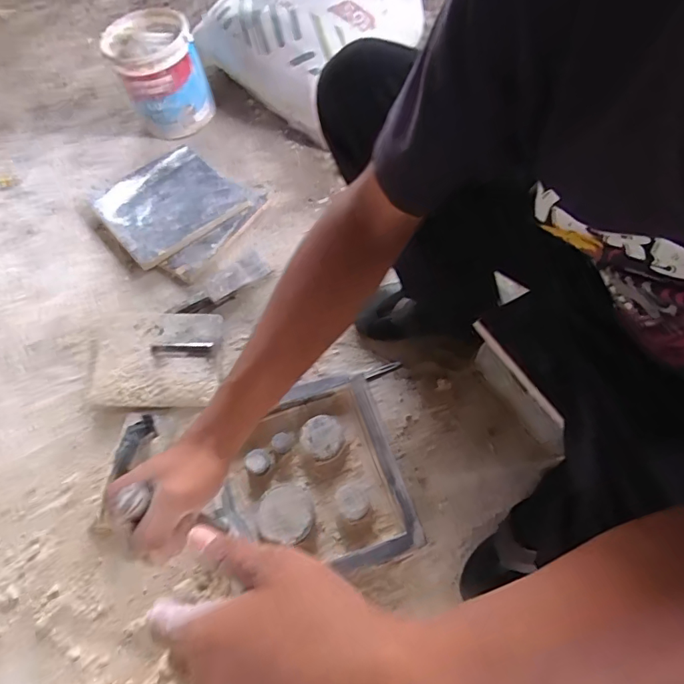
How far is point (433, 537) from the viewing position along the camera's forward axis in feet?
2.252

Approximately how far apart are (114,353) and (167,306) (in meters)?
0.129

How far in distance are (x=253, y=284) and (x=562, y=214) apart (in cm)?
68.5

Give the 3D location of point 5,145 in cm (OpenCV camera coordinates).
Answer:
(-79.2, -46.1, 111.7)

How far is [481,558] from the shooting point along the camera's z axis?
25.74 inches

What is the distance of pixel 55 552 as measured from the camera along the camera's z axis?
27.45 inches

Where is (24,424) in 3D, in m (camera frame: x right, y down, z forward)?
(-0.526, 0.137, 0.786)

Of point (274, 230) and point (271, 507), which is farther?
point (274, 230)

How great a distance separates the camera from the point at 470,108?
0.285 meters

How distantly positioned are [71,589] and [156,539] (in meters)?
0.493

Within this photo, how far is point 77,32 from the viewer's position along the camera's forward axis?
1.309 meters

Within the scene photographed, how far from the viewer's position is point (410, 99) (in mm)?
322

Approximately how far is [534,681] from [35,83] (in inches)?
61.01

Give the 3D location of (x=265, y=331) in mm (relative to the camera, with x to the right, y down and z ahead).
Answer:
(-63, -9, 392)

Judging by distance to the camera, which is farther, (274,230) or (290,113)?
(290,113)

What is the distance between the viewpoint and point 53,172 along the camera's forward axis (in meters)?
1.055

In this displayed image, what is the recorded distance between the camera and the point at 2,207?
1.005m

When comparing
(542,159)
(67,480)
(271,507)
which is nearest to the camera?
(542,159)

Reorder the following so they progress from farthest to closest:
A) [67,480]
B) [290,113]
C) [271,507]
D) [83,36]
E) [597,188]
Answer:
[83,36], [290,113], [67,480], [271,507], [597,188]

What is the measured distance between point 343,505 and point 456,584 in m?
0.207

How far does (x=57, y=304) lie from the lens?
0.876 meters

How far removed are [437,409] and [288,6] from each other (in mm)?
860

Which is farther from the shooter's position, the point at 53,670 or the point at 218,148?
the point at 218,148
